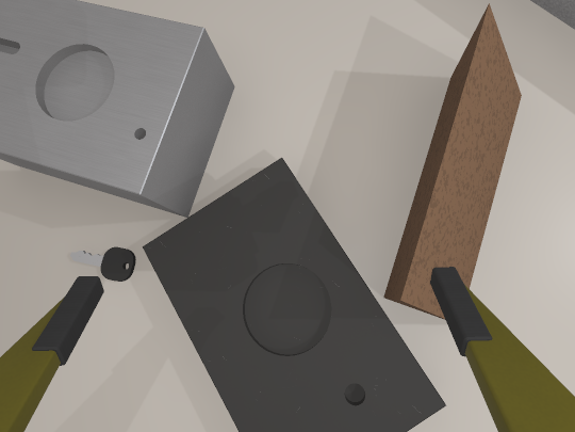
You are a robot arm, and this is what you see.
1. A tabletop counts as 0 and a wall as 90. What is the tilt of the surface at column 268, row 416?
0 degrees
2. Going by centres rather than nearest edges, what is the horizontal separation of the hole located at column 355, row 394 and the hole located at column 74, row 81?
20.1 centimetres
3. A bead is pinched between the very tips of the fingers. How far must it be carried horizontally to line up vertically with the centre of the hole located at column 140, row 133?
9.7 centimetres
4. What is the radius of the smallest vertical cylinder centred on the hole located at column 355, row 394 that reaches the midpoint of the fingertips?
5.9 centimetres
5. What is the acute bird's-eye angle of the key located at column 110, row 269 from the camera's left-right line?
12 degrees
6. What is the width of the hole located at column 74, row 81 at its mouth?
4.2 centimetres
